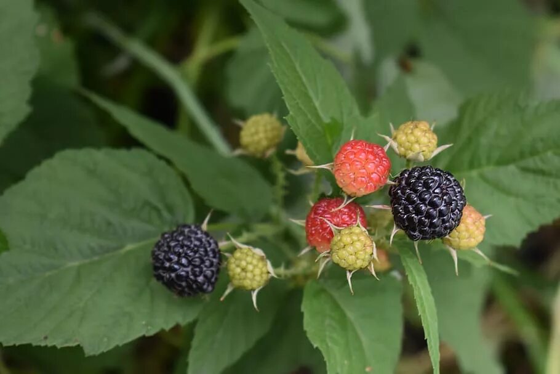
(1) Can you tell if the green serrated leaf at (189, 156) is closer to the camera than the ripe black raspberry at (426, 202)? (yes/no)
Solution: no
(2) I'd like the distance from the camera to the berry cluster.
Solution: 16.5 centimeters.
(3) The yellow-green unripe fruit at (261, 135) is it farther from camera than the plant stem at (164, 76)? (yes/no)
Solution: no
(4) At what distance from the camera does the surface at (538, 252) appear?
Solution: Looks like 32.1 centimeters.
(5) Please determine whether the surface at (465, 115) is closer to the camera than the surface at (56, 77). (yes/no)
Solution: yes
